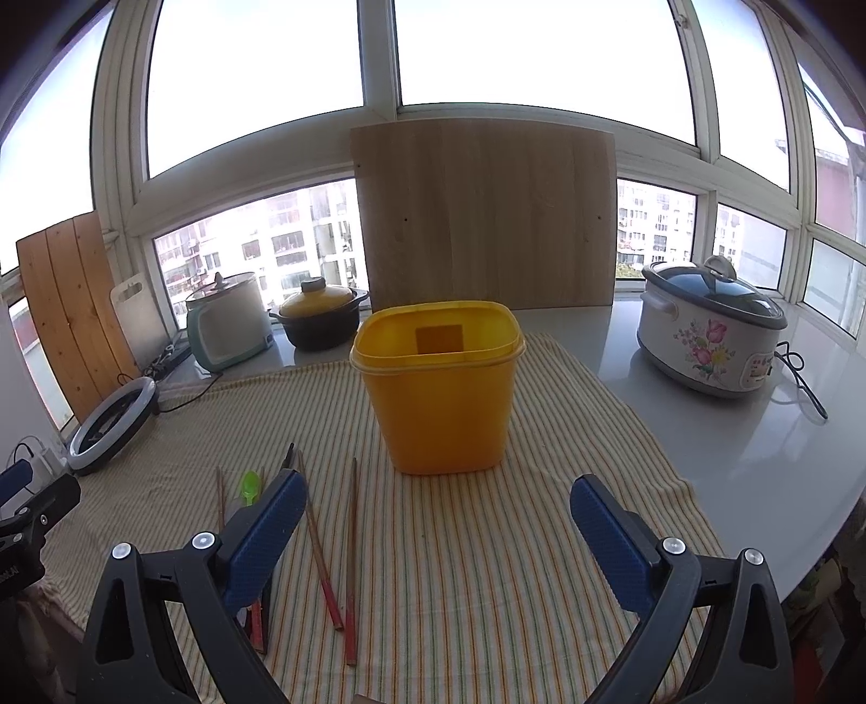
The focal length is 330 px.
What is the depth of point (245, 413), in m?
0.438
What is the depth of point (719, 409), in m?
0.360
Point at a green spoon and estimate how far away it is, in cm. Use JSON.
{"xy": [249, 487], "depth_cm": 30.9}
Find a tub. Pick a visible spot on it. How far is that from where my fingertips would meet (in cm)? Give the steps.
Where the fingertips would meet: at (438, 468), depth ≈ 12.9 cm
Tub: at (438, 384), depth ≈ 25.5 cm
Forward = object depth − fingertip depth = 25.5 − 12.9 = 12.6 cm
Right of the fingertips ≈ 0.1 cm
Down from the fingertips ≈ -3.0 cm
Total distance = √(forward² + right² + down²) = √(12.6² + 0.1² + (-3.0)²) = 13.0 cm
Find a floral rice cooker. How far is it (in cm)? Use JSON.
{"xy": [709, 336], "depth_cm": 33.2}
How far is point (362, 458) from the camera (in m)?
0.354
